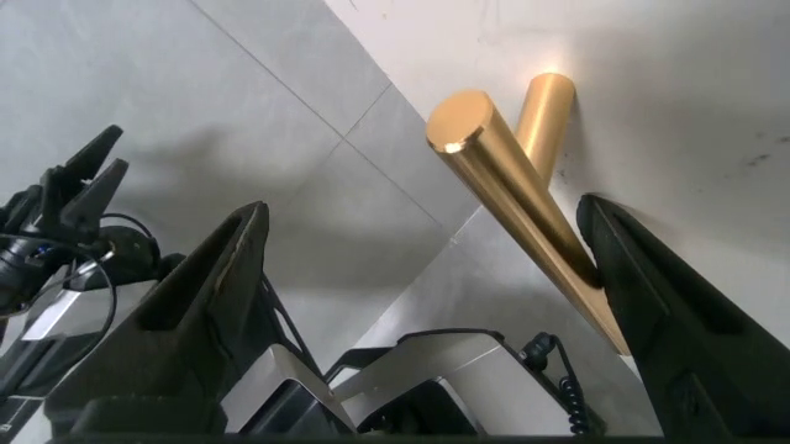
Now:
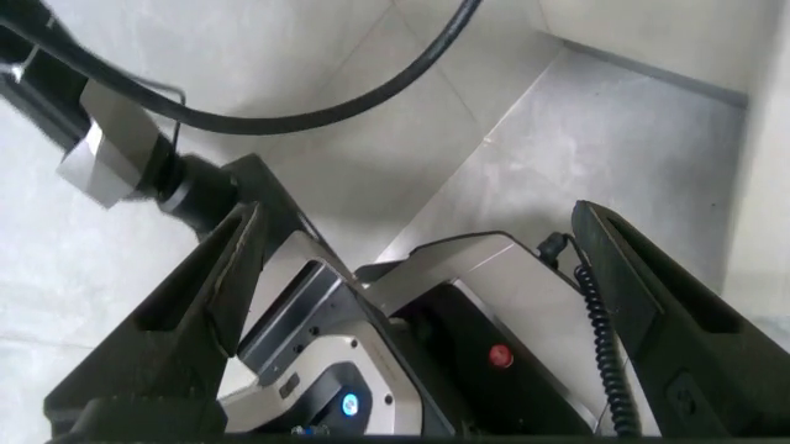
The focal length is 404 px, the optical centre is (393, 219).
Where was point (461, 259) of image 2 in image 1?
[447, 356]
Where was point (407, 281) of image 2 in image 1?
[395, 373]
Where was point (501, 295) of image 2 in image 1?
[486, 400]
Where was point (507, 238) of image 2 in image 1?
[493, 339]
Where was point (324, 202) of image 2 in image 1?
[321, 278]
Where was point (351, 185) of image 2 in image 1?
[348, 262]
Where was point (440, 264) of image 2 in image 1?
[427, 358]
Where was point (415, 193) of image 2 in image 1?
[415, 265]
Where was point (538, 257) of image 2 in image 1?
[523, 361]
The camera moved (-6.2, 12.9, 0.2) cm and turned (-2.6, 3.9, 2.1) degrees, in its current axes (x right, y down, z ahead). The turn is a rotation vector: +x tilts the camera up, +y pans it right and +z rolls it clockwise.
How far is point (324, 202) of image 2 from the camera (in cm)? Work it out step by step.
Match in image 1: (321, 278)
Lens distortion: small
Without the rotation = (321, 278) rotated by (2.6, -3.9, -2.1) degrees = (295, 263)
Disparity in y = 263 - 202 = 61 px
Pixels from centre = 263 - 219 = 44 px
Depth = (focal length * move down - pixels from centre * move ahead) / disparity = (404 * 12.9 - 44 * 0.2) / 61 = (5211.6 - 8.8) / 61 = 5202.8 / 61 = 85.3 cm
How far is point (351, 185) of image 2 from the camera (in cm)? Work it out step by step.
Match in image 1: (348, 262)
Lens distortion: small
Without the rotation = (348, 262) rotated by (2.6, -3.9, -2.1) degrees = (321, 246)
Disparity in y = 246 - 185 = 61 px
Pixels from centre = 246 - 219 = 27 px
Depth = (focal length * move down - pixels from centre * move ahead) / disparity = (404 * 12.9 - 27 * 0.2) / 61 = (5211.6 - 5.4) / 61 = 5206.2 / 61 = 85.3 cm
